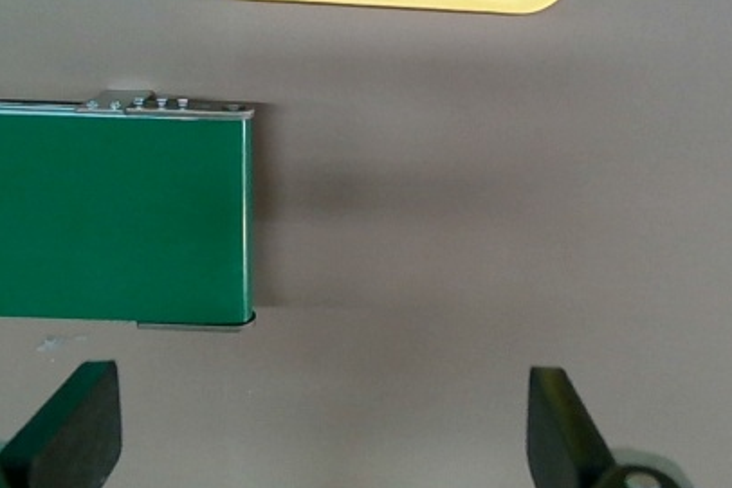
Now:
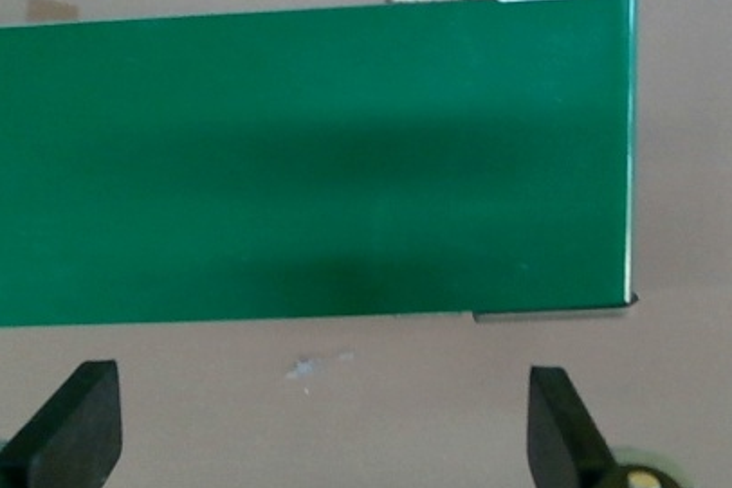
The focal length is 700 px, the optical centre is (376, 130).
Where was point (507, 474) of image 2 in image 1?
[200, 428]
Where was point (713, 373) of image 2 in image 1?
[345, 367]
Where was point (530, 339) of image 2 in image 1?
[215, 335]
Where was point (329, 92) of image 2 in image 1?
[32, 170]
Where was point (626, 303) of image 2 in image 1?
[243, 322]
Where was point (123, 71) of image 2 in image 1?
out of view
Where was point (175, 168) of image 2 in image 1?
out of view
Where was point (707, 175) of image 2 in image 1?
[339, 231]
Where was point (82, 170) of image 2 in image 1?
out of view
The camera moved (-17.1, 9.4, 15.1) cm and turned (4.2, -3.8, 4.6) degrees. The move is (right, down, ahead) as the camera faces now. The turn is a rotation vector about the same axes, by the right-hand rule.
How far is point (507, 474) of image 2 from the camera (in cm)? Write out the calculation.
In image 1: (200, 428)
Lens distortion: small
Corrected for the turn = (200, 428) rotated by (-4.2, 3.8, -4.6) degrees = (270, 498)
Shift in x = 270 - 507 = -237 px
Pixels from centre = 270 - 376 = -106 px
Depth = (focal length * move right - pixels from centre * move ahead) / shift = (700 * (-17.1) - (-106) * 15.1) / (-237) = (-11970 - (-1600.6)) / (-237) = -10369.4 / (-237) = 43.8 cm
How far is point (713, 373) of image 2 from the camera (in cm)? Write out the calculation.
In image 1: (345, 367)
Lens distortion: small
Corrected for the turn = (345, 367) rotated by (-4.2, 3.8, -4.6) degrees = (413, 426)
Shift in x = 413 - 713 = -300 px
Pixels from centre = 413 - 376 = 37 px
Depth = (focal length * move right - pixels from centre * move ahead) / shift = (700 * (-17.1) - 37 * 15.1) / (-300) = (-11970 - 558.7) / (-300) = -12528.7 / (-300) = 41.8 cm
